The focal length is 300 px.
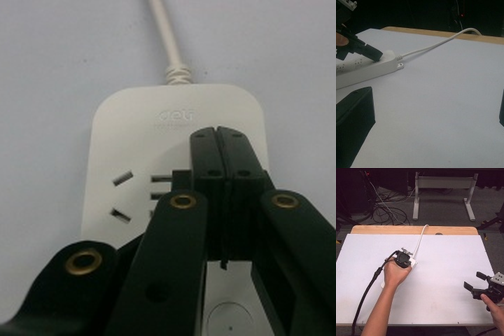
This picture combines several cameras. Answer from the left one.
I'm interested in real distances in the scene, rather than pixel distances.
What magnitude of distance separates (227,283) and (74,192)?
0.304 ft

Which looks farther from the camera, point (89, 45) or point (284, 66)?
point (89, 45)

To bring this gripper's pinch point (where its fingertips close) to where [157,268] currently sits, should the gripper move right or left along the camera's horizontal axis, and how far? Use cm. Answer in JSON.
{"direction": "left", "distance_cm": 2.2}

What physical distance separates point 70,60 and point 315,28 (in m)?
0.143

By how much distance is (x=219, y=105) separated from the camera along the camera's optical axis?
12.2 cm

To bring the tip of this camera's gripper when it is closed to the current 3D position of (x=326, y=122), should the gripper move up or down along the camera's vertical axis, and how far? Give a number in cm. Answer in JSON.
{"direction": "up", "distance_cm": 2.5}

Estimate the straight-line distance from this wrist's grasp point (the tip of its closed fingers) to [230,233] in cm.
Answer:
3.2

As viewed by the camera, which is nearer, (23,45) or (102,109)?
(102,109)

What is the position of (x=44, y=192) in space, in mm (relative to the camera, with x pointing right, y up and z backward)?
(-61, -12, -155)

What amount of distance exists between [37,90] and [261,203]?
15.2cm

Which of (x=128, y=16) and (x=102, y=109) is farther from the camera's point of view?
(x=128, y=16)

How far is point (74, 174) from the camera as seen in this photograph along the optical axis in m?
0.156

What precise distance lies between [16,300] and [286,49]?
0.183m

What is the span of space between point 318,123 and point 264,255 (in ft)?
0.325

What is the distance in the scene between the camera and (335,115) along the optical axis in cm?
14.6

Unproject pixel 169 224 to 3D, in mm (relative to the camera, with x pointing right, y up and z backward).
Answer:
(1, -13, -69)

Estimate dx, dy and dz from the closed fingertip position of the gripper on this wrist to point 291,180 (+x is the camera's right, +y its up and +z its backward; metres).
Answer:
(0.039, -0.004, -0.028)

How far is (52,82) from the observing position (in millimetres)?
179

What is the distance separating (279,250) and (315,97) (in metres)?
0.116

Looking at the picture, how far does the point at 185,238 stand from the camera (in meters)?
0.064

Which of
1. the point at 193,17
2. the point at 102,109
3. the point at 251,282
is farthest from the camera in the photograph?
the point at 193,17

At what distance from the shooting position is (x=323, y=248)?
0.057 meters

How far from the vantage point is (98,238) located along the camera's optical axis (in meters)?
0.114

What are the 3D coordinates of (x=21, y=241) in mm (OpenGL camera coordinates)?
(-68, -34, -148)

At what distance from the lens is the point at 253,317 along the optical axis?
9.2 cm

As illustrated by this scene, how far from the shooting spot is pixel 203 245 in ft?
0.204

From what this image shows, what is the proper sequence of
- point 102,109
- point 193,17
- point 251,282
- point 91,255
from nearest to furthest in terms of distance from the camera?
point 91,255 < point 251,282 < point 102,109 < point 193,17
